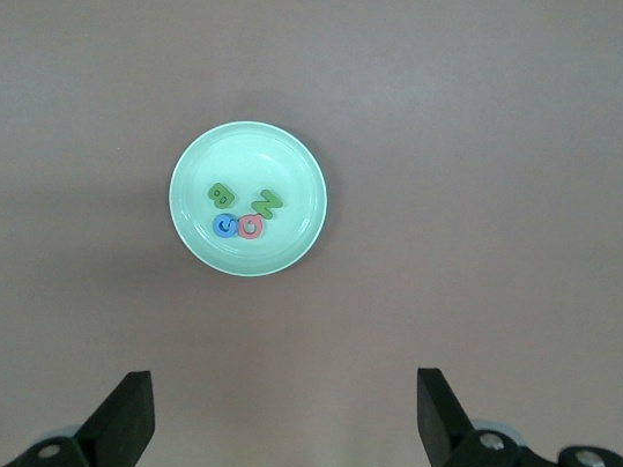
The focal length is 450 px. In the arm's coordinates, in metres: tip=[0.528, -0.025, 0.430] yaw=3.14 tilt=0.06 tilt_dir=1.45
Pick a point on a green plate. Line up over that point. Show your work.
Green plate: at (246, 194)
Where the gripper would land: (305, 203)
Error right in the image ≈ -0.076 m
Error up in the image ≈ 0.012 m
Image right, in the arm's axes = (cos(yaw), sin(yaw)) = (cos(3.14), sin(3.14)) = (-1.000, 0.002)
Image up, in the arm's axes = (-sin(yaw), cos(yaw)) = (-0.002, -1.000)
Move = error right * image right + error up * image up = -0.076 * (-1.000, 0.002) + 0.012 * (-0.002, -1.000) = (0.076, -0.012) m
New position = tip + move = (0.528, -0.025) + (0.076, -0.012) = (0.604, -0.037) m
Distance to move = sqrt(0.076^2 + (-0.012)^2) = 0.077 m
Lined up before the move (within 0.02 m)? 0.077 >= 0.02, so no
